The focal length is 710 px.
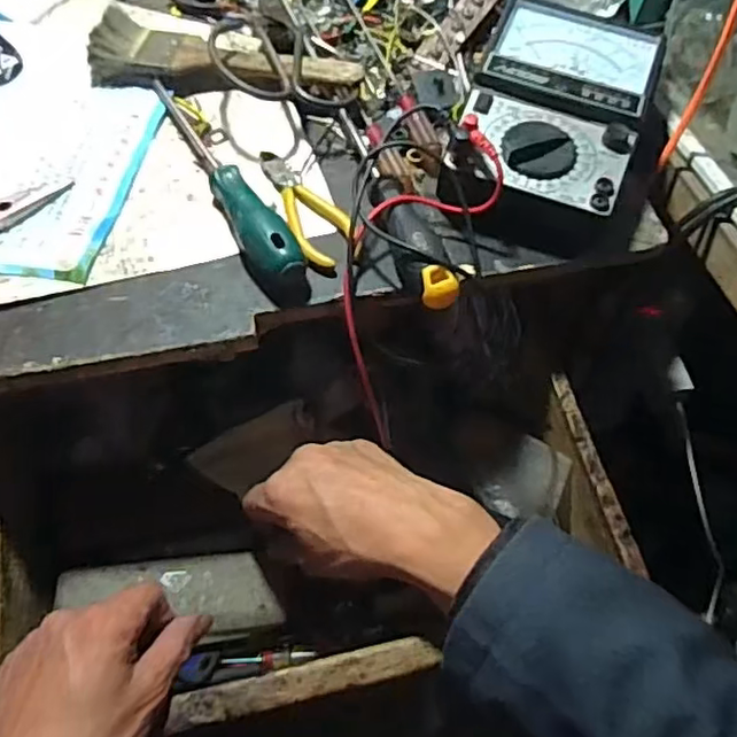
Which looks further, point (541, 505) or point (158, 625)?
point (541, 505)

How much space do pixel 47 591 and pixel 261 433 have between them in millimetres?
176

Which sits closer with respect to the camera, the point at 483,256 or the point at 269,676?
the point at 269,676

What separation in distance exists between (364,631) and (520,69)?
0.398 m

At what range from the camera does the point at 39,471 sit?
468mm

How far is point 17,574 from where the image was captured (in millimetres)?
443

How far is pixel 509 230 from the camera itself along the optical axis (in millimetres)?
453

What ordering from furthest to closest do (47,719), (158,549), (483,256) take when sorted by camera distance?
1. (158,549)
2. (483,256)
3. (47,719)

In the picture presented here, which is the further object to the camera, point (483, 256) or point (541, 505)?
point (541, 505)

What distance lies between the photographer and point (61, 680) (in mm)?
349

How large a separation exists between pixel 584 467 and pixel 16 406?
14.67 inches

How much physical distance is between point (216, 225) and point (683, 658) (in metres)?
0.359

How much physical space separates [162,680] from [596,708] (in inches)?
8.81

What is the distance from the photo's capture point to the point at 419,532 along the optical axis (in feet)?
1.282

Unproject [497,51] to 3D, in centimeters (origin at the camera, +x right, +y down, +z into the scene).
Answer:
(8.5, -20.9, 46.5)

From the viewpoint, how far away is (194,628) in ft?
1.351

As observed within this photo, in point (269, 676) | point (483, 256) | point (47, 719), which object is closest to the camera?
point (47, 719)

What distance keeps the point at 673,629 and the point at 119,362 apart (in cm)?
33.4

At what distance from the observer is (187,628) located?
0.408 m

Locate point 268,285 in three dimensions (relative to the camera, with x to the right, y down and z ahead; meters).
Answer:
(-0.060, -0.049, 0.418)

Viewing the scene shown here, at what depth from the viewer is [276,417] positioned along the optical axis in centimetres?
53.8

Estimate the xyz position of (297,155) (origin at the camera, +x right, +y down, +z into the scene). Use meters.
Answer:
(-0.047, -0.143, 0.473)

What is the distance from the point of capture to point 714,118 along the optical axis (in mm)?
496
